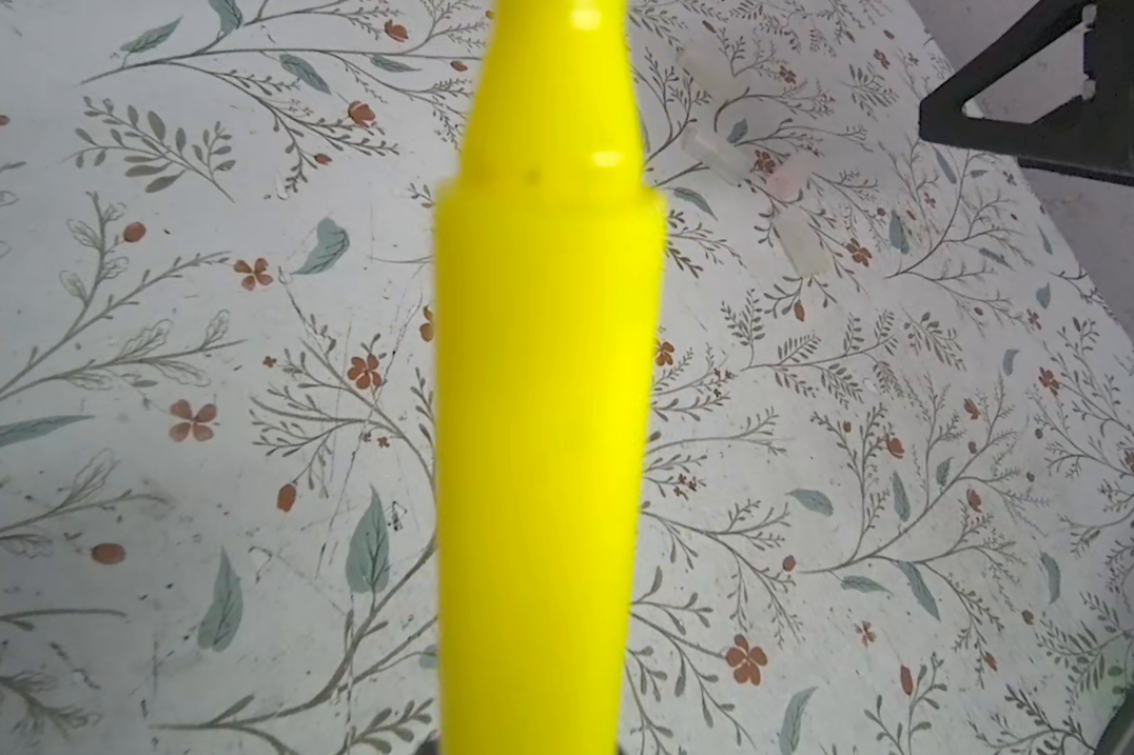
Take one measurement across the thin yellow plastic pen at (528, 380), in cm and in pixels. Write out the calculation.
Physical size ≈ 1.5 cm
Opposite edges: (437, 380), (649, 380)
Size in the image = 649 - 437 = 212 px
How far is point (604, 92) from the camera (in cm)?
4.5
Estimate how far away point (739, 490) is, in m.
0.31
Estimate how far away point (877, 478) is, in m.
0.35
